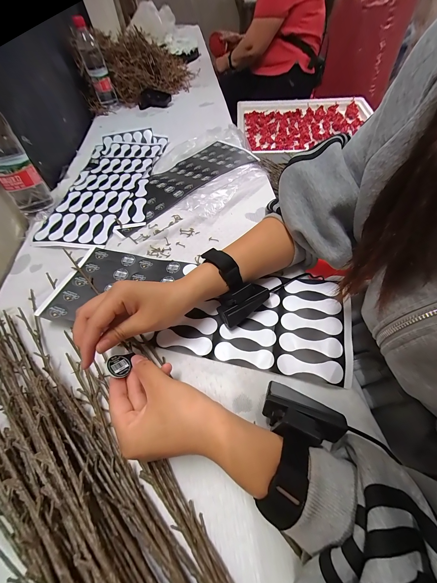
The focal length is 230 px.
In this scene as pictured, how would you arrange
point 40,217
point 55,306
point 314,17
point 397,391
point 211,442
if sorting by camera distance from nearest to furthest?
point 211,442
point 397,391
point 55,306
point 40,217
point 314,17

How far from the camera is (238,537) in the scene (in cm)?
19.7

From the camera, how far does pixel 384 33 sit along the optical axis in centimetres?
161.0

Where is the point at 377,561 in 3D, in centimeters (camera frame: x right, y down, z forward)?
(8.8, 14.9, 12.5)

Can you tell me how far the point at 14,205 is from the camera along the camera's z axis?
44.5 centimetres

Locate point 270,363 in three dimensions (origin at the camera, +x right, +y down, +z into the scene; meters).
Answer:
(0.065, 0.089, 0.279)

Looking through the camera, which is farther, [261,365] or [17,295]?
[17,295]

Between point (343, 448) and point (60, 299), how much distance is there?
388 mm

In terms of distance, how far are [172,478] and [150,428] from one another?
2.78 inches

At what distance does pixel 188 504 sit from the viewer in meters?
0.209

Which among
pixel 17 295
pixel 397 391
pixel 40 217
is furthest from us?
pixel 40 217

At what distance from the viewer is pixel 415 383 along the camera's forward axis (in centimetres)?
18.7

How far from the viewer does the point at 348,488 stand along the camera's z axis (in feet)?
0.551

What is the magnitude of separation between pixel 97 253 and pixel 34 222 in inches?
8.37

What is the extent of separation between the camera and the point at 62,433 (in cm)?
22.1

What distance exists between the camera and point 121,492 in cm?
20.7

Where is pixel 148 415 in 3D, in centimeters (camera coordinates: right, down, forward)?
(-6.2, 10.9, 19.8)

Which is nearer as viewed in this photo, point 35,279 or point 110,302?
point 110,302

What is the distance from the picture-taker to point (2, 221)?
0.426 meters

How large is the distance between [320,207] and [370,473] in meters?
0.249

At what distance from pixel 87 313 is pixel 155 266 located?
15.9cm

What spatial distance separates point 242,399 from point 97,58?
42.94 inches

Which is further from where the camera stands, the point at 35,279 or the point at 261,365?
the point at 35,279
